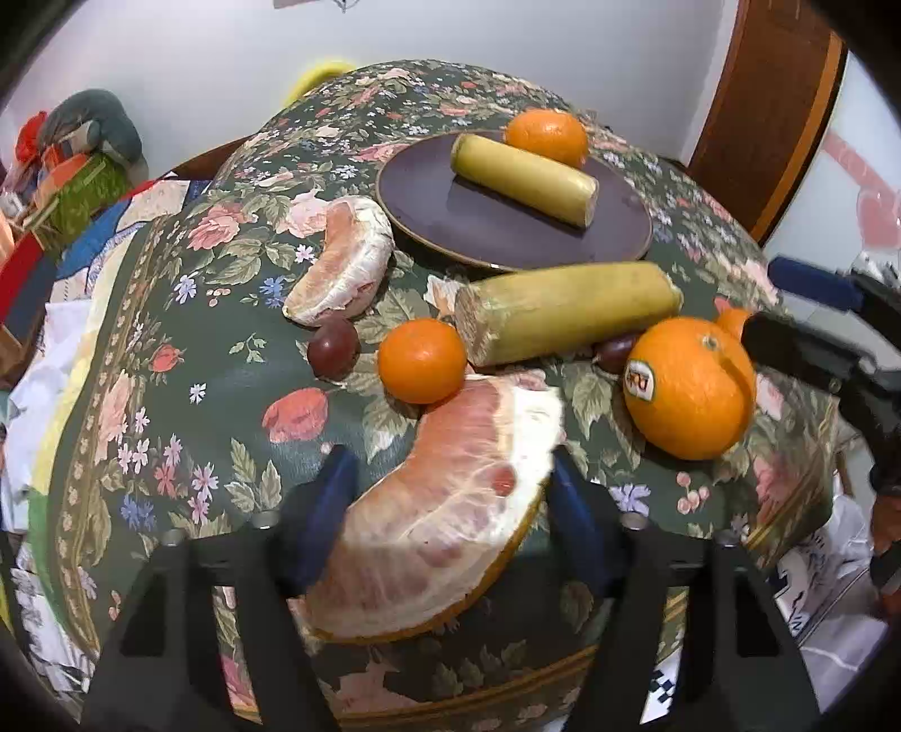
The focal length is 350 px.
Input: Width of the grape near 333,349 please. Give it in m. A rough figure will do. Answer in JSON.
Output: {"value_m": 0.02}
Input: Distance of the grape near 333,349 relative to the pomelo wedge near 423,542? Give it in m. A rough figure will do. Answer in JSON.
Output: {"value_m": 0.08}
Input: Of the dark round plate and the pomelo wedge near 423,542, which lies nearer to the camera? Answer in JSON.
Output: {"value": "pomelo wedge"}
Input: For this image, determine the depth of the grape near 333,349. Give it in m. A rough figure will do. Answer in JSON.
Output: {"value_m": 0.14}
